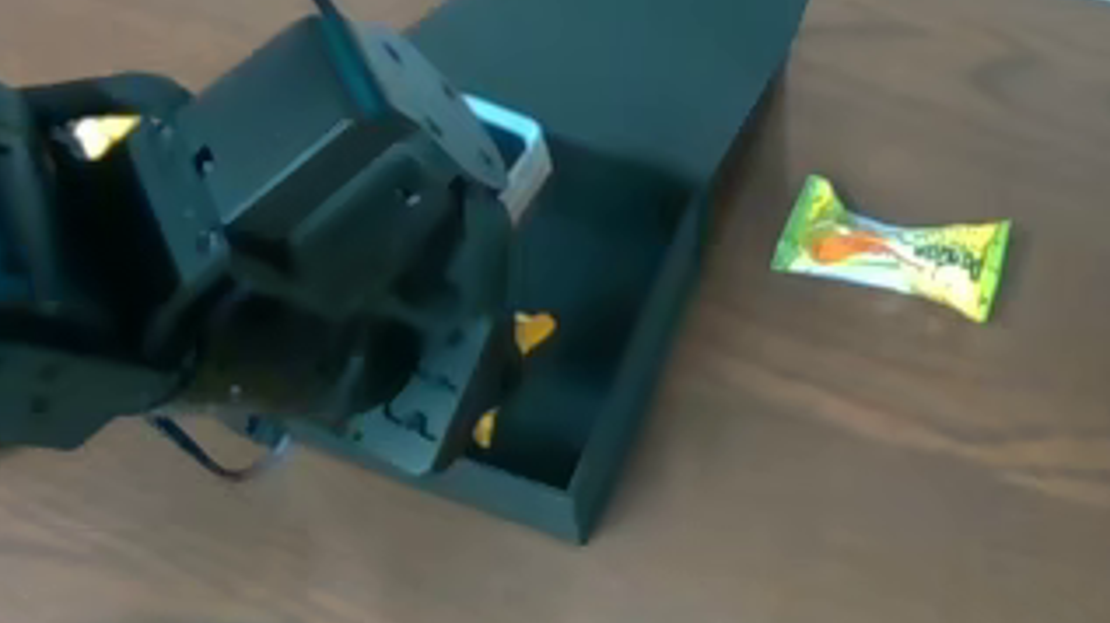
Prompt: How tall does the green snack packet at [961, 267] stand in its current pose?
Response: 3 cm

